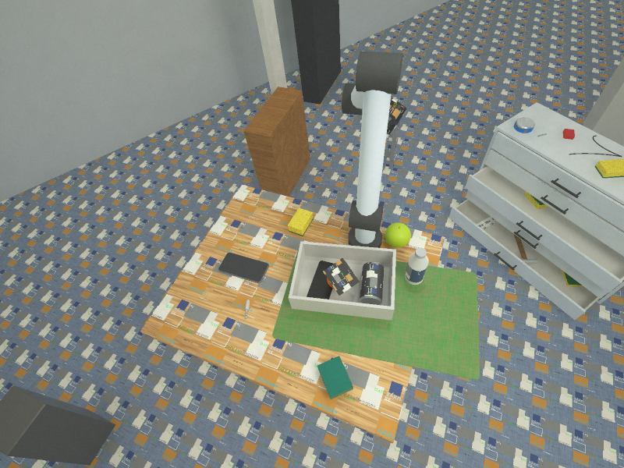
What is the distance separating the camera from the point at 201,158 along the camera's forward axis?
270.0cm

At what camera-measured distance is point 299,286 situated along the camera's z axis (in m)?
1.144

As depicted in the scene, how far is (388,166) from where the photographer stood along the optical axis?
8.103ft

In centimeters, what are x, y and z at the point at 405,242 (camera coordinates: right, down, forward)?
(29.8, 2.6, 115.5)

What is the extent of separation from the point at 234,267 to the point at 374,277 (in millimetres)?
464

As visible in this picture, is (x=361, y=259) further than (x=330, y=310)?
Yes

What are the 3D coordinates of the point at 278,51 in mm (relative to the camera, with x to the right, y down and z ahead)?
(-197, -1060, 2102)

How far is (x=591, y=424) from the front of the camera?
150.1 centimetres

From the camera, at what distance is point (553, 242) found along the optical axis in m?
1.686

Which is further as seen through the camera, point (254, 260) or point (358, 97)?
point (254, 260)

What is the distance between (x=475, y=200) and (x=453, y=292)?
113.7 centimetres

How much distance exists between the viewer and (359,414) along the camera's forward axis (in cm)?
92.0

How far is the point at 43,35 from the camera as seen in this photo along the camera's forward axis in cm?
215.5

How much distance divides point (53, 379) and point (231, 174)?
5.119 feet

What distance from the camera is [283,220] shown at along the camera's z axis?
131.4cm

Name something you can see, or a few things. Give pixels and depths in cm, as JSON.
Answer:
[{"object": "can", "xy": [372, 283], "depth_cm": 105.5}, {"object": "box", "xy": [335, 377], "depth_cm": 95.4}, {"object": "sponge", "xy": [300, 221], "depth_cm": 125.3}, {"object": "bottle", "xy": [416, 267], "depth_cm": 103.5}]

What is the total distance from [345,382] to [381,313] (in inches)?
8.38
